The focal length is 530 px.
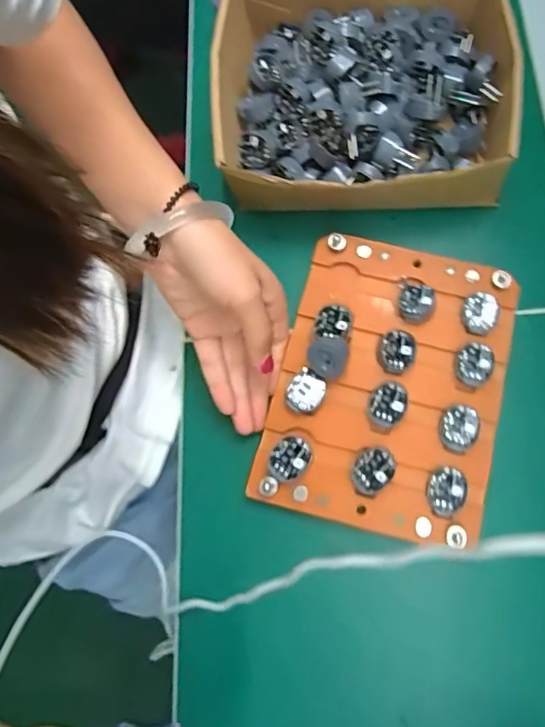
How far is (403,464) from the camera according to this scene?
35.2cm

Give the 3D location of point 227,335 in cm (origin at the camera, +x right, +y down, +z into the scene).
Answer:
(-2.5, -2.4, 36.2)

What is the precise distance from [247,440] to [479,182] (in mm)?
239

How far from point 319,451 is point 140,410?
5.44 inches

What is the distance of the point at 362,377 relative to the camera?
366 millimetres

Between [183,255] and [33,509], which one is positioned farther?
[33,509]

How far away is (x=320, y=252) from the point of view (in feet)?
1.247

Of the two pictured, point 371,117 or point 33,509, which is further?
point 33,509

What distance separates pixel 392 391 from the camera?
0.351m

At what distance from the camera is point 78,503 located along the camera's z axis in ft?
1.428

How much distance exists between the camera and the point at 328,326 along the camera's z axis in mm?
367

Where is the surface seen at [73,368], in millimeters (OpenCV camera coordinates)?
(-84, -2, 256)

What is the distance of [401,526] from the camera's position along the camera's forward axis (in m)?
0.346

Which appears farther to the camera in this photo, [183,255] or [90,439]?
[90,439]

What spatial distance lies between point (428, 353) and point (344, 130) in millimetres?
172

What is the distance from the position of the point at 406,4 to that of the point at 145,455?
0.403 meters

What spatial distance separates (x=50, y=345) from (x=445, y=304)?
0.809 ft

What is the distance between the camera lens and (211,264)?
309 mm

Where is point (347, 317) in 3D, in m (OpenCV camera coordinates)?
(0.055, -0.036, 0.363)

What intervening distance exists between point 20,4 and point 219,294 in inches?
6.39

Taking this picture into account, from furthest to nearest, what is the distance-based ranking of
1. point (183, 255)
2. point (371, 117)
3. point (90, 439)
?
point (90, 439) > point (371, 117) > point (183, 255)

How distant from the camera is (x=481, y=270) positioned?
0.356 m

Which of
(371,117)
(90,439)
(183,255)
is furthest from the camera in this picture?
(90,439)
